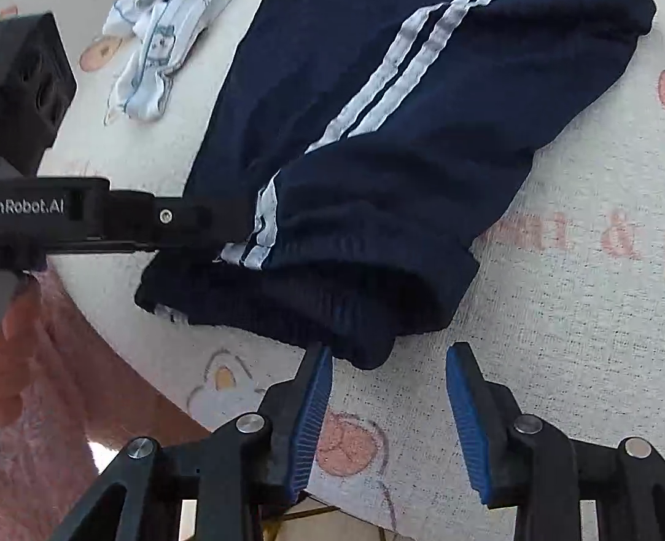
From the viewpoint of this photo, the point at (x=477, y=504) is 11.3 cm away.
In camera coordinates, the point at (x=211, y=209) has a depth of 14.8 cm.
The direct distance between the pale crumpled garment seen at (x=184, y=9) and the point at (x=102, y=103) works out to 12.5 cm.
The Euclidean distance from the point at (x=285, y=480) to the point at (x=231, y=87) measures 22.0 cm.
